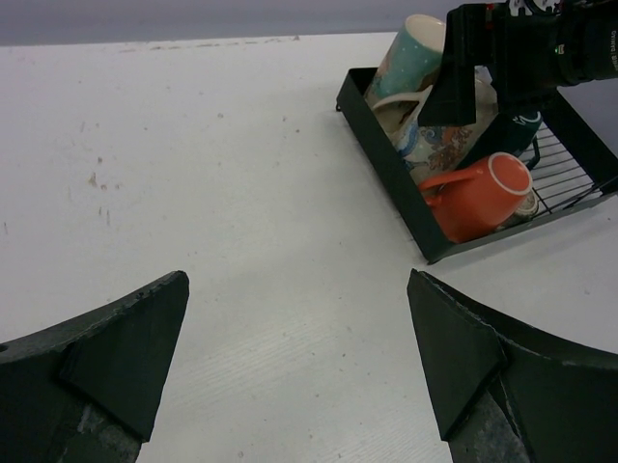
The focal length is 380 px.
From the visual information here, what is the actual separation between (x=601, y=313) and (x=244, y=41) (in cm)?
67.1

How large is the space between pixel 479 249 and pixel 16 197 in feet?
1.82

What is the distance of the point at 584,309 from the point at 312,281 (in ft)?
1.29

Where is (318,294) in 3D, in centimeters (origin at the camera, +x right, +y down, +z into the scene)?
(0.3, 6.7, 42.3)

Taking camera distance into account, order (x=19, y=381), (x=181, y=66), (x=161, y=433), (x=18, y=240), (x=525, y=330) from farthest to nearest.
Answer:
(x=181, y=66), (x=18, y=240), (x=161, y=433), (x=525, y=330), (x=19, y=381)

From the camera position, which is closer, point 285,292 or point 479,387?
point 479,387

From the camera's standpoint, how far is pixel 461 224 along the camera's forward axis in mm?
458

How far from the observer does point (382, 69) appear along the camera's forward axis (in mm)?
485

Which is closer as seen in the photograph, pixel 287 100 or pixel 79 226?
pixel 79 226

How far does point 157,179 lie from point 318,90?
292mm

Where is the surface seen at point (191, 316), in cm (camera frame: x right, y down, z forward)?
(-12.3, 8.2, 37.4)

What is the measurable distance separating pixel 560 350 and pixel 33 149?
0.51 m

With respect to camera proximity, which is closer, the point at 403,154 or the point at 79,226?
the point at 79,226

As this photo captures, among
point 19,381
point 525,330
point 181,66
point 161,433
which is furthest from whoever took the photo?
point 181,66

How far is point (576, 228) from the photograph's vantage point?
1.963 feet

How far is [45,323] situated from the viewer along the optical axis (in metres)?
0.34

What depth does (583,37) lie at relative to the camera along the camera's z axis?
282mm

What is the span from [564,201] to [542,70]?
37.5cm

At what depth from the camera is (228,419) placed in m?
0.34

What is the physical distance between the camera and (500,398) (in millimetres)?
84

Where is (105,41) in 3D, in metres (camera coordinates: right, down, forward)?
(-0.304, -0.280, 0.540)

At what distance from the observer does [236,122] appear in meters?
0.51

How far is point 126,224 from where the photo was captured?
1.320 ft
